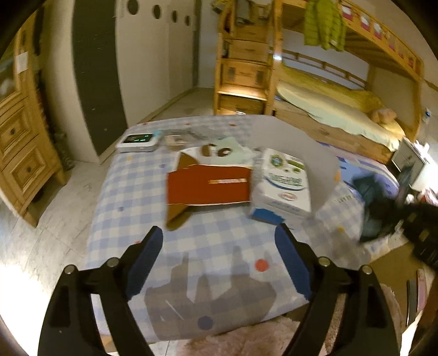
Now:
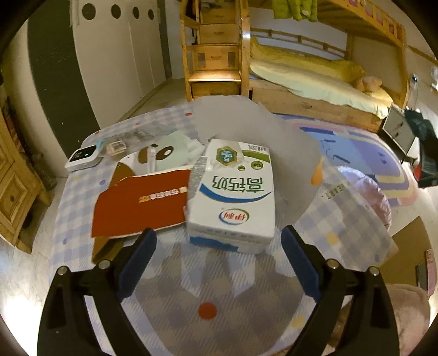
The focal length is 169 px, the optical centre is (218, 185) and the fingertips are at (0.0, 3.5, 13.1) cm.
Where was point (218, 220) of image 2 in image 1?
[279, 197]
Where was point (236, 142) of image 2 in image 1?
[282, 153]
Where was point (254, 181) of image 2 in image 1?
[295, 180]
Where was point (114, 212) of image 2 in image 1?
[189, 187]
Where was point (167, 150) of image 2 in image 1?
[225, 150]
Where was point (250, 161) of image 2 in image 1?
[292, 167]
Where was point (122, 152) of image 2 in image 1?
[182, 145]
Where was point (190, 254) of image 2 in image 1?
[248, 224]
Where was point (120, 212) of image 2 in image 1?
[194, 188]
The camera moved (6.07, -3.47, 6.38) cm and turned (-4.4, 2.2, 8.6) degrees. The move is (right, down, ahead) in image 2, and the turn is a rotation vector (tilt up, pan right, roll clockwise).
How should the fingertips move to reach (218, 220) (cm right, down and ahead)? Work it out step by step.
Match in image 1: (279, 197)
Lens distortion: too large to triangulate
Depth by eye ≈ 11.6 cm
Right of the camera = (x - centre x) · depth / focal length = (218 - 218) · 11.6 / 169 = 0.0 cm
Down from the camera = (y - centre y) · depth / focal length = (220 - 185) · 11.6 / 169 = 2.4 cm
From the fingertips = (right, down, depth) - fingertips = (0.0, 2.4, 11.6) - (0.0, 3.5, 13.1) = (0.0, -1.1, -1.5) cm
If I closed now, would that point be between the fingertips? maybe
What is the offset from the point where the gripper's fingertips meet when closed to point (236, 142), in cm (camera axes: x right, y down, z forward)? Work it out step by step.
Match in image 1: (282, 153)
Lens distortion: too large to triangulate
Depth by eye ≈ 17.7 cm
Right of the camera ≈ 2.0 cm
Down from the camera ≈ -4.7 cm
From the fingertips = (right, down, depth) - fingertips = (2.0, -4.7, 17.7) - (0.0, 3.5, 13.1) = (2.0, -8.2, 4.6) cm
If I closed now, would that point be between the fingertips? no
